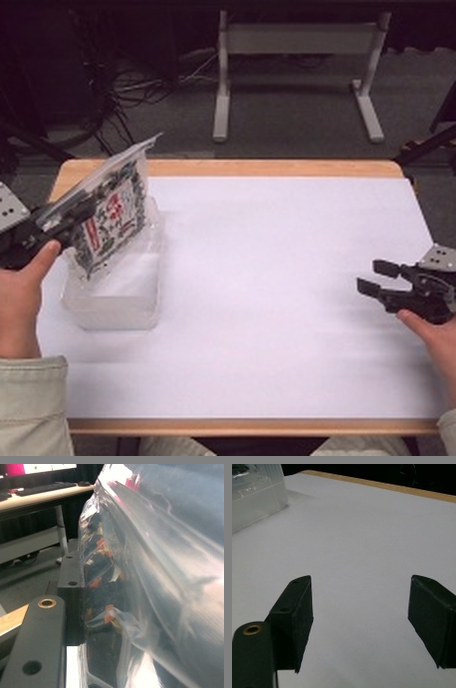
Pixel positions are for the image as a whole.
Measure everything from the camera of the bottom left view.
Tell me which of pixel (56, 555) and pixel (43, 590) is more distant from the lens.
Answer:
pixel (56, 555)
Depth comparison between pixel (10, 622) and pixel (4, 566): which is farther?
Answer:
pixel (4, 566)
how far away is pixel (10, 566) from the camera in this shot
Answer in meters. Just the number.
Answer:
2.08
